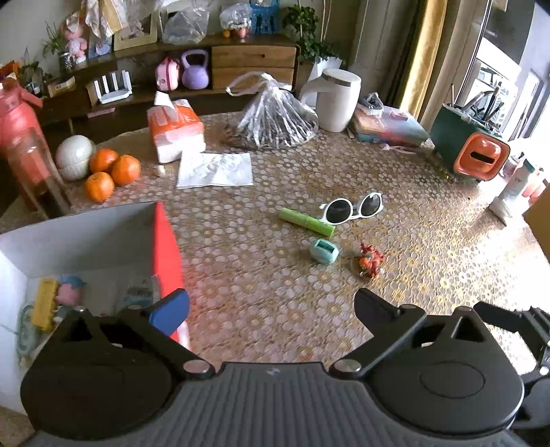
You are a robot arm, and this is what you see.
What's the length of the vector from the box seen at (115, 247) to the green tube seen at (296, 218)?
Best guess: 9.7 in.

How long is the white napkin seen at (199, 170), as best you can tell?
It measures roughly 5.1 in.

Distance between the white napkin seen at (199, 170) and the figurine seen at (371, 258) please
Roughly 12.3 in.

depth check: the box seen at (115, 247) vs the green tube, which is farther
The green tube, it's more distant.

